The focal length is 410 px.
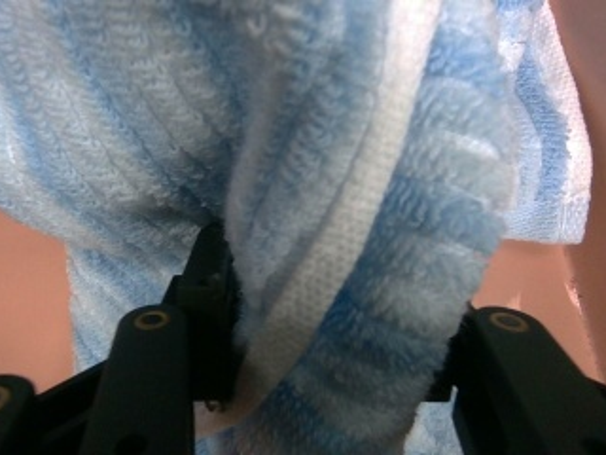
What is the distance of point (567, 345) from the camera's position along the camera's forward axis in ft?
0.457

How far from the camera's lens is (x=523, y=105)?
11.5 centimetres

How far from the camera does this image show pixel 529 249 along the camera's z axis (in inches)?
5.35

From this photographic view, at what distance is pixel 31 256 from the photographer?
4.44 inches

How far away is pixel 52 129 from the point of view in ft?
0.253

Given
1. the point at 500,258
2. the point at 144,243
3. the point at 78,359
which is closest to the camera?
the point at 144,243

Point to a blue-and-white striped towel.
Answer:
(322,190)

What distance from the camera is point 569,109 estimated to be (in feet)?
0.392

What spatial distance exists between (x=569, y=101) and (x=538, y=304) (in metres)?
0.062

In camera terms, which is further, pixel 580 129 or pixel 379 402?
pixel 580 129

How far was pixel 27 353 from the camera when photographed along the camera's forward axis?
4.52 inches

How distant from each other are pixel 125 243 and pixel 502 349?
0.249 ft

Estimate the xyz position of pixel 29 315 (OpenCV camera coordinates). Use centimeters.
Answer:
(-8.1, 2.6, 11.4)

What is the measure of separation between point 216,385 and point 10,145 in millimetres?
63

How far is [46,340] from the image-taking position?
0.378 feet

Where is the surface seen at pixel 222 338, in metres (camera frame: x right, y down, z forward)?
(-0.014, 0.020, 0.072)

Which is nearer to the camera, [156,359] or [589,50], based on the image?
[156,359]

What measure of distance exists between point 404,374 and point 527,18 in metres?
0.108
